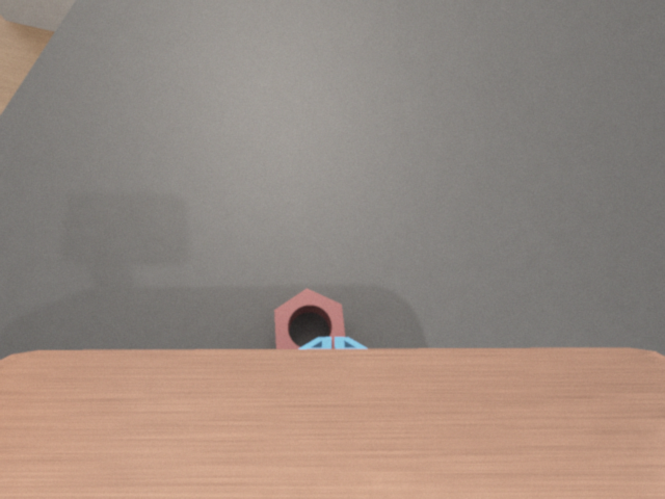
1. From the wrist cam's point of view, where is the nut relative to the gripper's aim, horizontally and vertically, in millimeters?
left by 10 millimetres and up by 9 millimetres
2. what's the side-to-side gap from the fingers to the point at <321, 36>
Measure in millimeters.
left by 6 millimetres
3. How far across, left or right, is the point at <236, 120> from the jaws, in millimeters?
left by 48 millimetres
